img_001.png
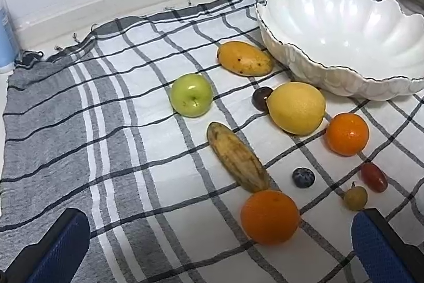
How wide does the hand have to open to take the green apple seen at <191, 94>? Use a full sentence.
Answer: The green apple seen at <191, 94> measures 1.9 inches across.
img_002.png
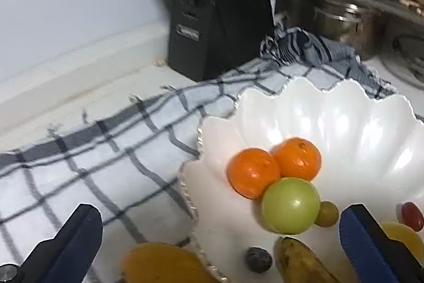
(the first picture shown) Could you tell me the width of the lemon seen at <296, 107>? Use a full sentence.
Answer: The true width of the lemon seen at <296, 107> is 2.4 inches.
